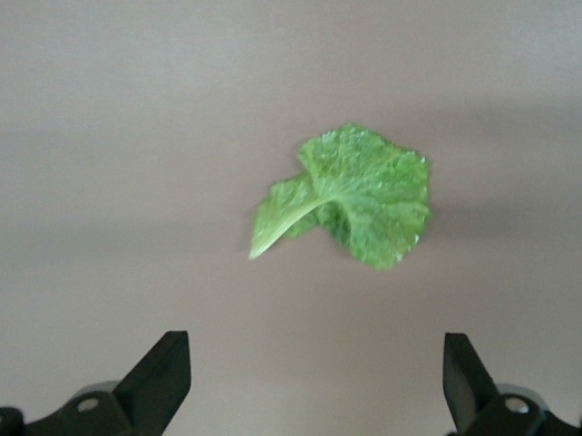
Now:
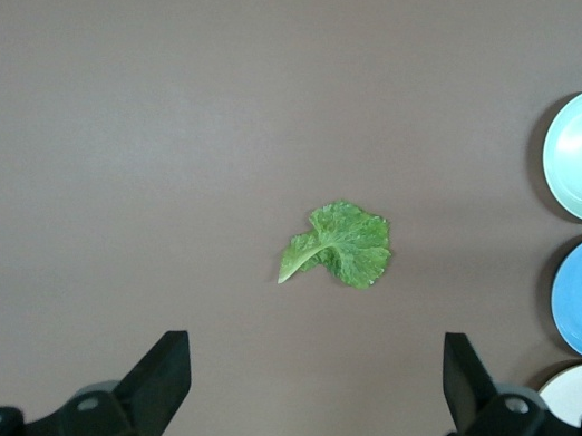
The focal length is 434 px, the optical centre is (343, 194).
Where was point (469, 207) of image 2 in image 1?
[565, 137]
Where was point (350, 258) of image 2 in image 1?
[366, 219]
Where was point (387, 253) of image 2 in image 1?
[425, 212]
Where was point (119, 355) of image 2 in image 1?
[24, 356]
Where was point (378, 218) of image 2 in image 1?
[413, 154]
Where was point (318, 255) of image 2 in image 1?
[314, 214]
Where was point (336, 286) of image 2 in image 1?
[343, 260]
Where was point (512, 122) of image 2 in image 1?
out of view
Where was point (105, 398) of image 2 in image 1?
on the gripper
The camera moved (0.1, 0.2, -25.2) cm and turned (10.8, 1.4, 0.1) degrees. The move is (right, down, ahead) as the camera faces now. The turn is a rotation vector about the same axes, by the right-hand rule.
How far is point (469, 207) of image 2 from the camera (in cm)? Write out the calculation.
Match in image 1: (565, 137)
Lens distortion: small
Without the rotation = (565, 137) rotated by (-10.8, -1.4, -0.1) degrees = (550, 219)
Parallax in x = 550 - 469 = 81 px
Pixels from centre = 550 - 343 = 207 px
Depth = (focal length * move right - pixels from centre * move ahead) / parallax = (434 * 0.1 - 207 * (-25.2)) / 81 = (43.4 - (-5216.4)) / 81 = 5259.8 / 81 = 64.9 cm
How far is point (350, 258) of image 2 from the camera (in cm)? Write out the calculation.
Match in image 1: (366, 219)
Lens distortion: small
Without the rotation = (366, 219) rotated by (-10.8, -1.4, -0.1) degrees = (356, 303)
Parallax in y = 303 - 258 = 45 px
Pixels from centre = 303 - 194 = 109 px
Depth = (focal length * move down - pixels from centre * move ahead) / parallax = (434 * 0.2 - 109 * (-25.2)) / 45 = (86.8 - (-2746.8)) / 45 = 2833.6 / 45 = 63.0 cm
